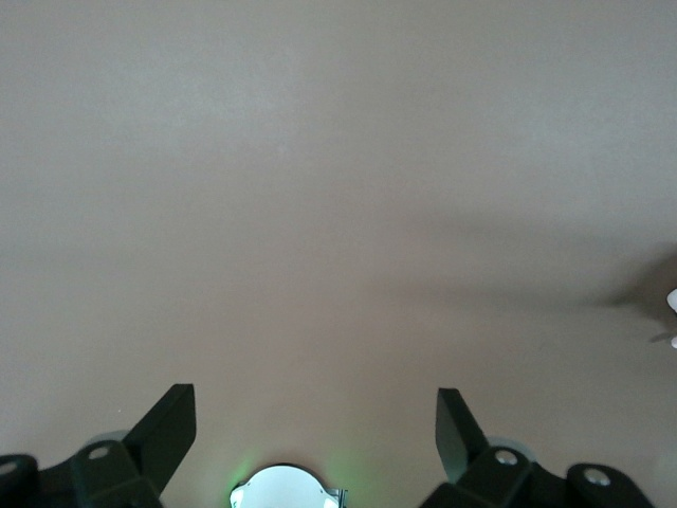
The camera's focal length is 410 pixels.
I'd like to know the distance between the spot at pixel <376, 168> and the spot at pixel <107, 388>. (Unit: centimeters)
Roughly 54.7 centimeters in a straight line.
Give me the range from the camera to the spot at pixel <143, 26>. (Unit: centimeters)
That's 52.4 centimeters.
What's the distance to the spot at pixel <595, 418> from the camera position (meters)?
The camera is 0.630 meters from the spot at pixel <595, 418>.
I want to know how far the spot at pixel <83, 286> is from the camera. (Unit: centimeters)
The depth is 61.3 centimeters.
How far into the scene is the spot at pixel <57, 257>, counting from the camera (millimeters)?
Maybe 605 millimeters.
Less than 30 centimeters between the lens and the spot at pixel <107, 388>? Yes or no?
No
